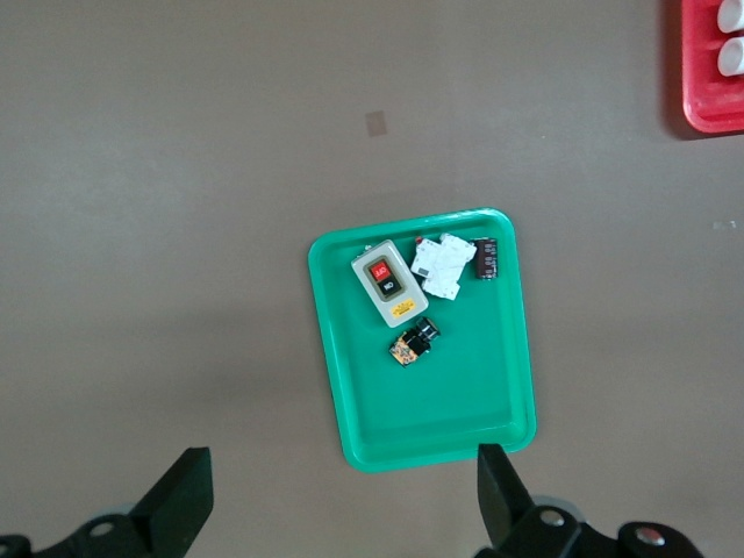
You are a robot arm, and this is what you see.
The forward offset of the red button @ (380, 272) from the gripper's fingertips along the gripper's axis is 38.9 centimeters.
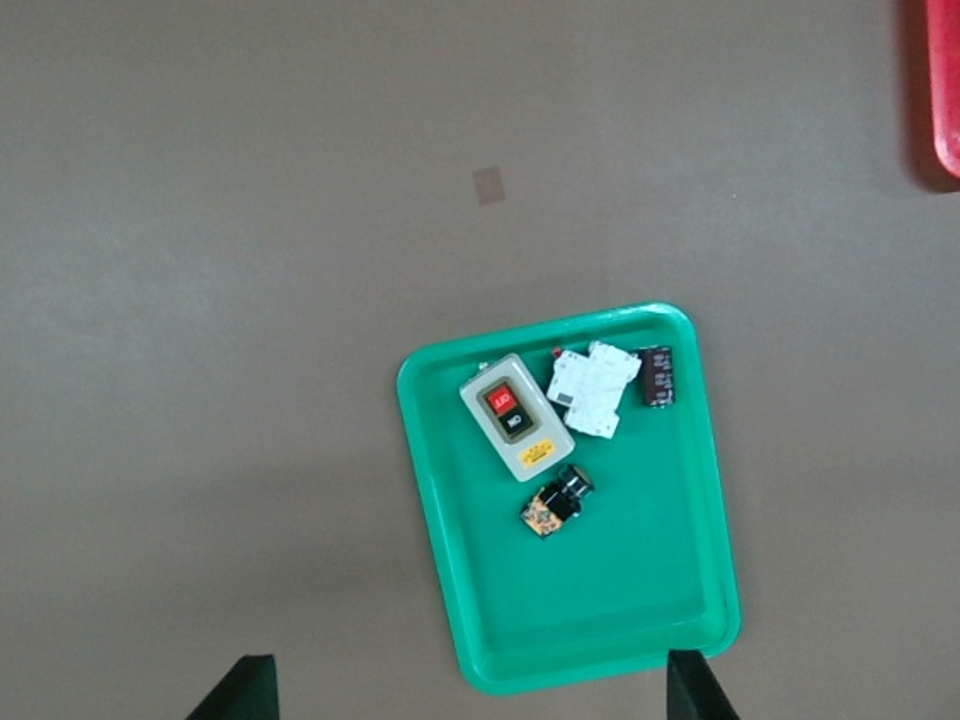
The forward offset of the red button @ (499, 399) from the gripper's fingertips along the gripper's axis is 38.9 centimeters.
